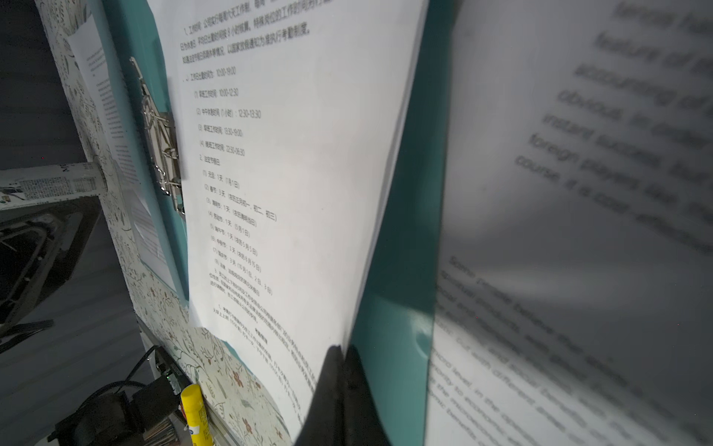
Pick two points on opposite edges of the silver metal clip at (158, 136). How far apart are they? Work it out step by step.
True span ≈ 2.0 cm
Opposite edges: (147, 139), (174, 133)
Span in pixels = sqrt((174 - 147)^2 + (139 - 133)^2) = 28 px
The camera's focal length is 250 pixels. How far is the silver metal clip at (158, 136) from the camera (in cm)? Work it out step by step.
Distance from the camera = focal length * true span / span in pixels = 250 * 2.0 / 28 = 17.9 cm
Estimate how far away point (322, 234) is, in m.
0.110
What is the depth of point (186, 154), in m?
0.185
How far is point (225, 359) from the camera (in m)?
0.275
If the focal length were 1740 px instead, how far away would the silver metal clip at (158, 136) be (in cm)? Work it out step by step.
Distance from the camera = focal length * true span / span in pixels = 1740 * 2.0 / 28 = 124.3 cm
